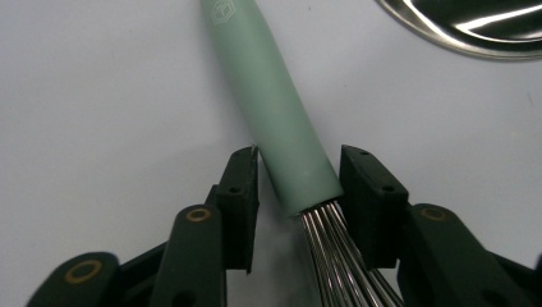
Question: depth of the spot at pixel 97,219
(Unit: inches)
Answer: The depth is 4.4 in.

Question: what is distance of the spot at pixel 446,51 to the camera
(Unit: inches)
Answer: Approximately 5.3 in.

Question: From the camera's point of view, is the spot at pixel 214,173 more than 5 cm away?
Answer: Yep

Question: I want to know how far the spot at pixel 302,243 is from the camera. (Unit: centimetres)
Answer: Its depth is about 11.2 cm.

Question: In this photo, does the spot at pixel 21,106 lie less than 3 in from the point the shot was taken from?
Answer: Nope

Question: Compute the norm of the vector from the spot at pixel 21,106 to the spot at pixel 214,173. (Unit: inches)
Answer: The distance is about 3.6 in.

